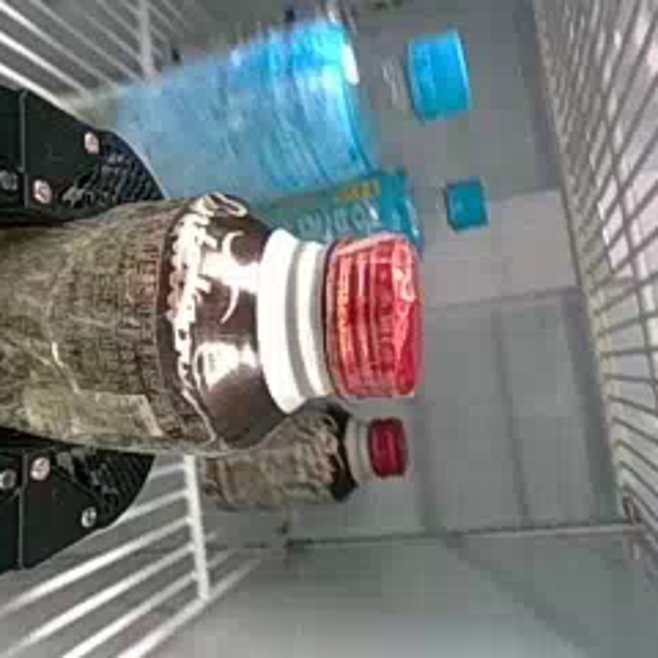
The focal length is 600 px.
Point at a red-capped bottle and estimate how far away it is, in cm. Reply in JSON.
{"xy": [135, 330], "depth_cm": 11.2}
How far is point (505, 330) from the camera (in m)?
0.509
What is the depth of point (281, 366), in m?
0.119
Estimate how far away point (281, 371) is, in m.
0.119
